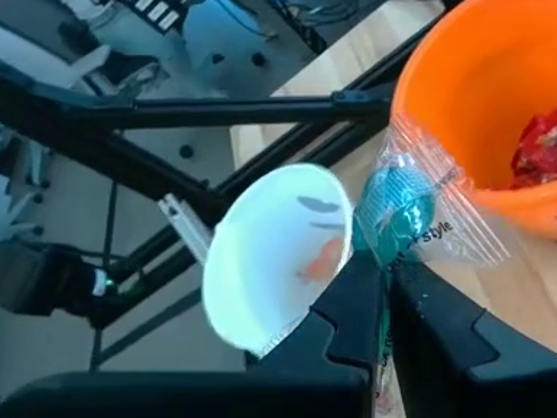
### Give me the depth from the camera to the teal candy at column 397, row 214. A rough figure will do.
Close to 10 cm.

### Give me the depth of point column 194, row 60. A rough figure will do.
Close to 224 cm.

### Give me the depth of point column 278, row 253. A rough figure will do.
Close to 45 cm.

